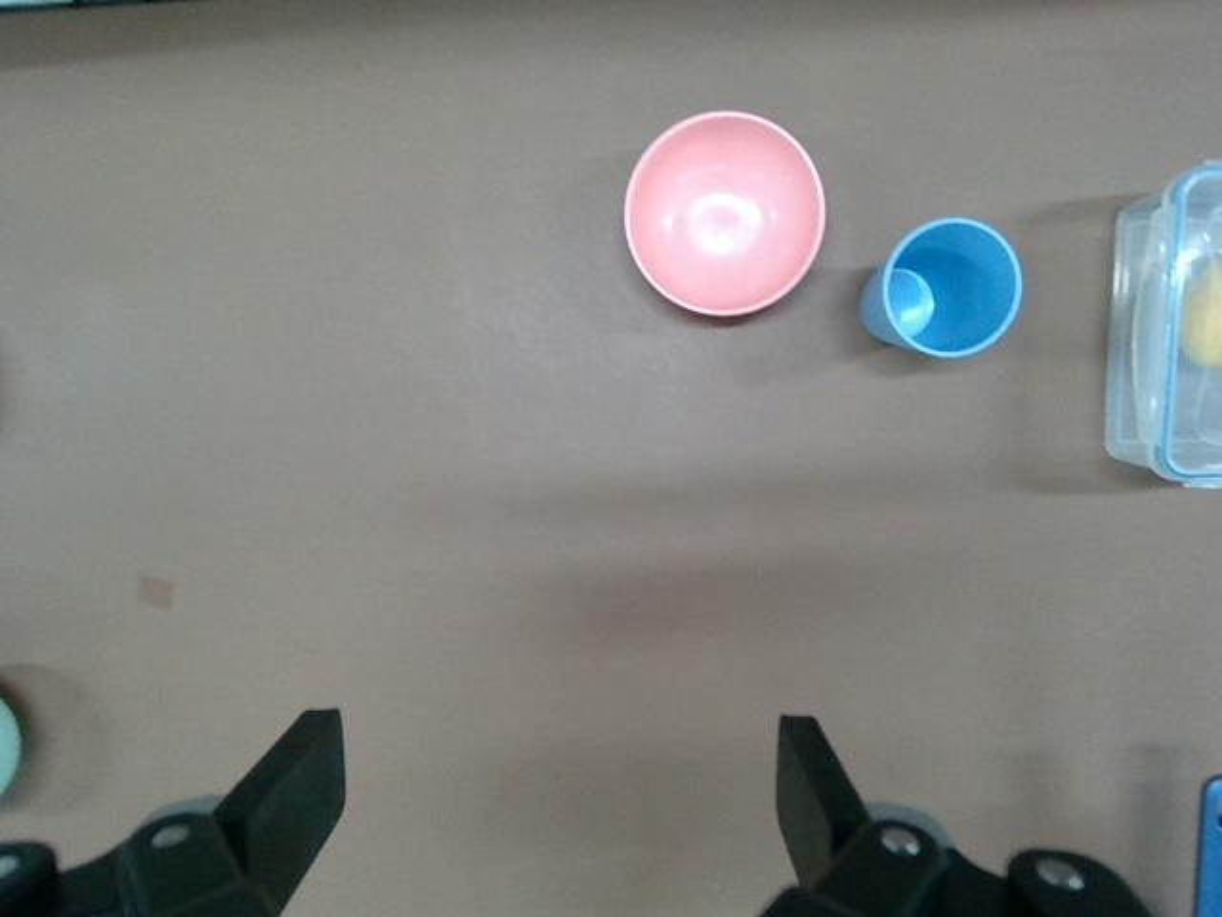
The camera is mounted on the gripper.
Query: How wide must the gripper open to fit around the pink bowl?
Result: Approx. 0.136 meters
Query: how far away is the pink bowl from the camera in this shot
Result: Approx. 0.540 meters
